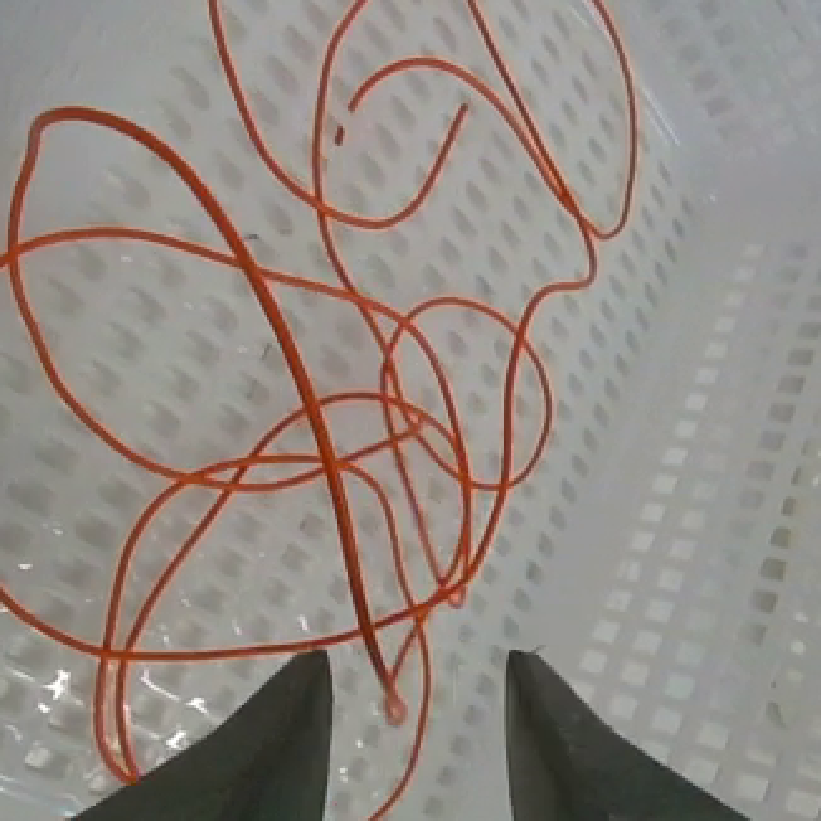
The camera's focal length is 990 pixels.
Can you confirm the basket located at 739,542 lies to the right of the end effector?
yep
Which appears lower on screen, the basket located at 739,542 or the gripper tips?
the gripper tips
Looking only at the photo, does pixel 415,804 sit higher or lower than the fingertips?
lower
